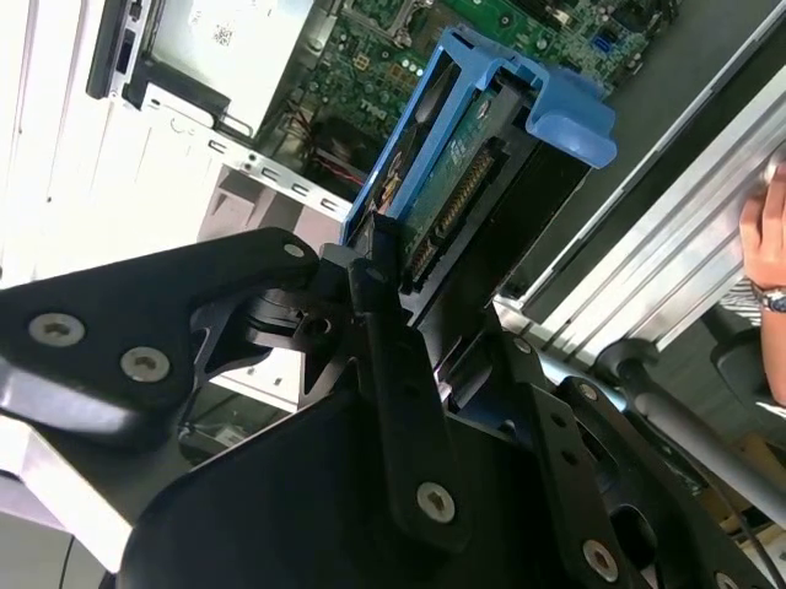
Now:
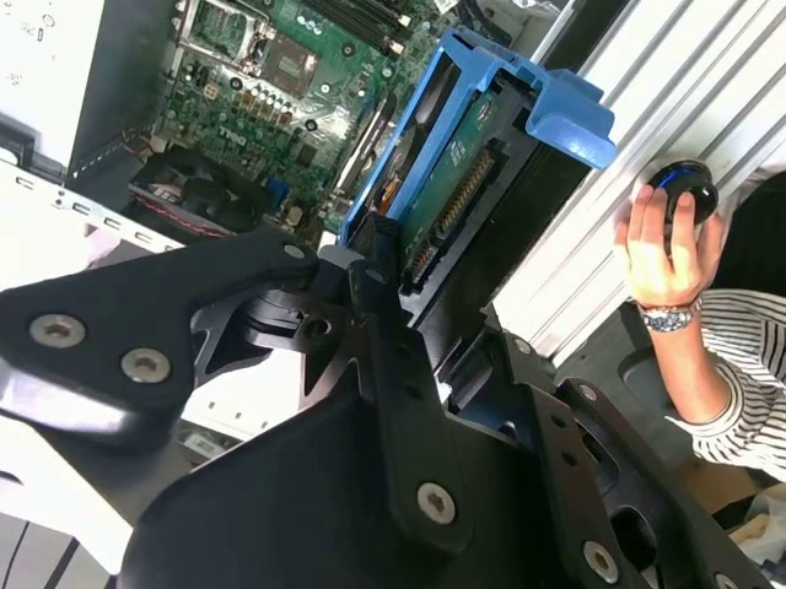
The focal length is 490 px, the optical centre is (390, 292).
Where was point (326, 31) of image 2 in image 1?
[485, 0]
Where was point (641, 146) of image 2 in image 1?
[778, 125]
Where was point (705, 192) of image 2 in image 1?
out of view
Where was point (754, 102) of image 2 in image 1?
out of view
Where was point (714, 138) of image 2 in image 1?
out of view
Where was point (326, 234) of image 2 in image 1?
hidden
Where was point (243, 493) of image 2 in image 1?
on the gripper
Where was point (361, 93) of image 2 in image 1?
hidden
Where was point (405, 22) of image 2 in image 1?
out of view
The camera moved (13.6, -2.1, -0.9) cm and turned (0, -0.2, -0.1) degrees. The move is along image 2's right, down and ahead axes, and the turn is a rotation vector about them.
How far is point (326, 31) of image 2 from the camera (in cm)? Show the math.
Same point in image 1: (485, 0)
Lens distortion: small
Without the rotation = (485, 0) rotated by (0, 0.2, 0.1) degrees = (487, 0)
Shift in x = 487 - 326 = 161 px
Pixels from centre = 487 - 390 = 97 px
Depth = (focal length * move right - pixels from centre * move ahead) / shift = (490 * 13.6 - 97 * (-0.9)) / 161 = (6664 - (-87.3)) / 161 = 6751.3 / 161 = 41.9 cm
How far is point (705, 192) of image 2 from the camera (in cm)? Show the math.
Same point in image 1: out of view, so can't triangulate
Estimated depth ≈ 45.6 cm
